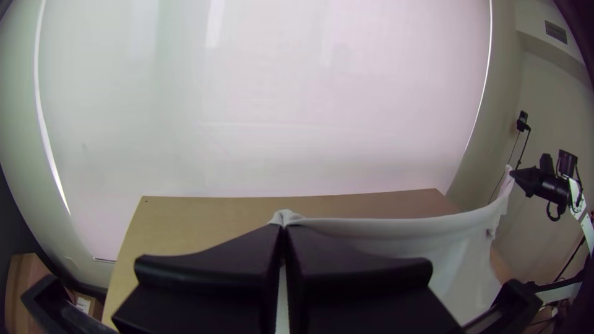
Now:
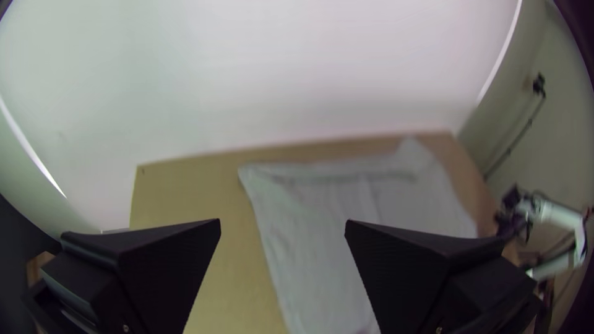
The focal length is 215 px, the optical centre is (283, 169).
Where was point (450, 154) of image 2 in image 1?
[435, 206]
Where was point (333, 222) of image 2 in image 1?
hidden
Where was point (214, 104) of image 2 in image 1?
[215, 151]
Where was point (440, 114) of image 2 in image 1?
[424, 171]
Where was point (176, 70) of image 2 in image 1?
[189, 118]
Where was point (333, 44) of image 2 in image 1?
[313, 107]
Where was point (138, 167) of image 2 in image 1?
[143, 197]
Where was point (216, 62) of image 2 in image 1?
[220, 116]
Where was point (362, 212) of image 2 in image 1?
hidden
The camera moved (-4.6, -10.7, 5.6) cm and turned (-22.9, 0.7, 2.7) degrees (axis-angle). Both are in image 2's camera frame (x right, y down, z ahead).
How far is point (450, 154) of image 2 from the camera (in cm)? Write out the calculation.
Match in image 1: (435, 206)
Lens distortion: too large to triangulate
Estimated depth ≈ 65.8 cm
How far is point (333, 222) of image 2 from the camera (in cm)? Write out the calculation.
Match in image 1: hidden, so can't triangulate
Estimated depth ≈ 45.0 cm
